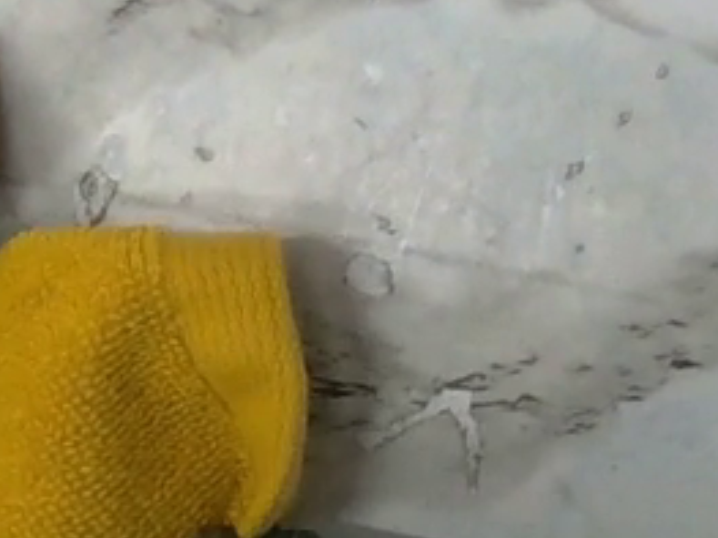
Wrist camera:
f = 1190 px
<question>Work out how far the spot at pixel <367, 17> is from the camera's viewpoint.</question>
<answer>Roughly 14.6 cm from the viewpoint.</answer>
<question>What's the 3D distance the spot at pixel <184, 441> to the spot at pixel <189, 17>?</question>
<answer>The distance is about 5.5 cm.</answer>
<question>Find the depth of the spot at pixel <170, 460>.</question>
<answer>It's roughly 14.0 cm from the lens.</answer>
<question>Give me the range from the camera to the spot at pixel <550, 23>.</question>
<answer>I'd estimate 13.8 cm.</answer>
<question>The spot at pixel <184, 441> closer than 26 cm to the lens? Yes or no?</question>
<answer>yes</answer>
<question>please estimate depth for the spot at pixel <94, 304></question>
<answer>Around 13.9 cm.</answer>
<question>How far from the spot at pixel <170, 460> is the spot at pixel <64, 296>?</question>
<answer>Best guess: 2.3 cm.</answer>
